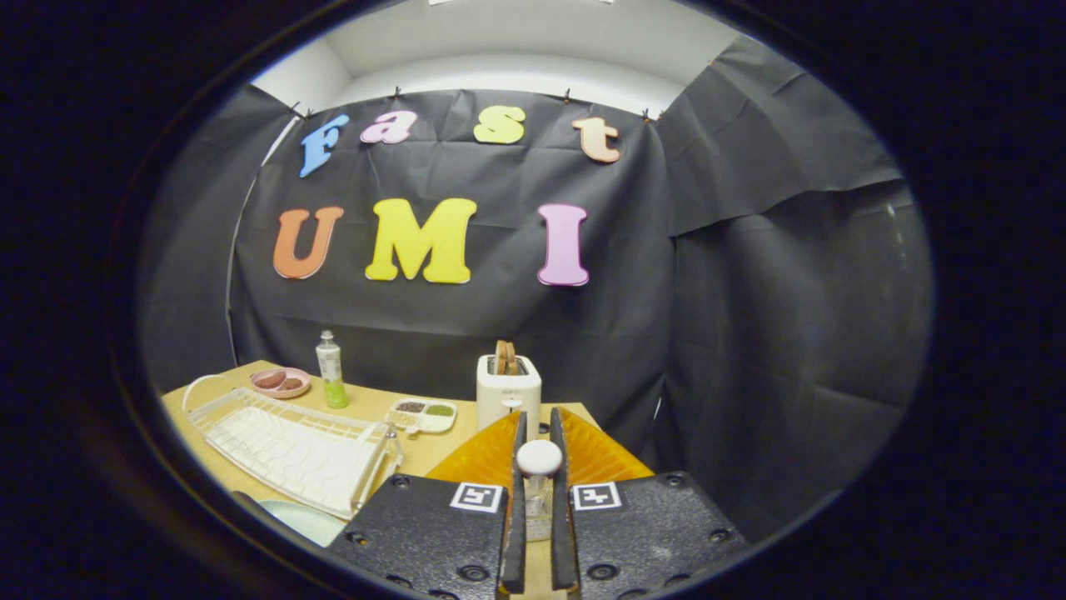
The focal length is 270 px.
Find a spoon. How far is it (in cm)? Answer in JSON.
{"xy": [539, 458], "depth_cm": 8.5}
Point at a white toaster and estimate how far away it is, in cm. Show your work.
Position in the image: (508, 388)
Opposite edges: (476, 397), (540, 397)
Size in pixels = 540 - 476 = 64 px
Real size: about 11.8 cm
Depth = focal length * real size / size in pixels = 270 * 11.8 / 64 = 49.8 cm
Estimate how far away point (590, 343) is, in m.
0.86
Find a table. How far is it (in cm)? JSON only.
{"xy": [376, 407], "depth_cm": 54.3}
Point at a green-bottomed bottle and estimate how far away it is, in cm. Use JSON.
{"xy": [331, 372], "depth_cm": 46.7}
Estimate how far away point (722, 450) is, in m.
0.49
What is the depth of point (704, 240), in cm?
70.1
